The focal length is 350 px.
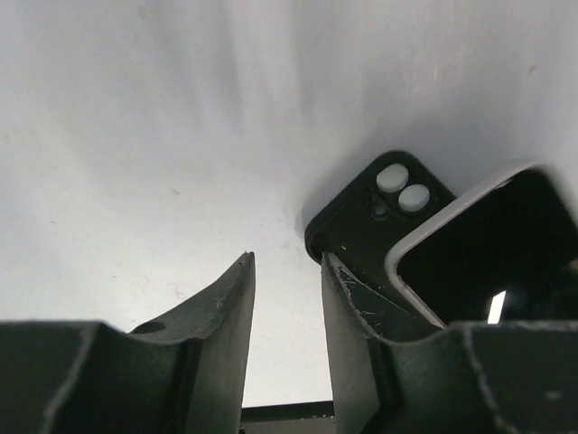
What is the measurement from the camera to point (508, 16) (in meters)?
0.148

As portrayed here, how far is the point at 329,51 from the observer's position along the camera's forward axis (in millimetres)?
154

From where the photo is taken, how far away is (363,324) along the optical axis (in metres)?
0.076

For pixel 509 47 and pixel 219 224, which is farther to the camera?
pixel 219 224

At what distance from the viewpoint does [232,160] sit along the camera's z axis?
0.587 ft

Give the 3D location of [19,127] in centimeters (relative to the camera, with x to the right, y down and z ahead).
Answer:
(-13.1, -4.4, 16.8)

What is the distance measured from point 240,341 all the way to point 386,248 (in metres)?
0.112

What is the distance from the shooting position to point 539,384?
31 mm

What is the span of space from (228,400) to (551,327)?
0.077 m

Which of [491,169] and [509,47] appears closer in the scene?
[509,47]

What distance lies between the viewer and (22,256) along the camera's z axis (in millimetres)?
206

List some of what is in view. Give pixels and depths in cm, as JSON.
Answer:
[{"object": "black phone case", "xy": [361, 227], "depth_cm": 19.1}]

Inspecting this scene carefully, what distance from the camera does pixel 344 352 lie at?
9.2cm

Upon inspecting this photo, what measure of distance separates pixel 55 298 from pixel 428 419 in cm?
24.6

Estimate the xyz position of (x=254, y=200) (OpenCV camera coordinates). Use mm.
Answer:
(-20, -11, 190)

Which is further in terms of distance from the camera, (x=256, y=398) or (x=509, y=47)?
(x=256, y=398)

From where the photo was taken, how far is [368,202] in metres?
0.185

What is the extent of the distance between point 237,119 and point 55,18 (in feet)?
0.277
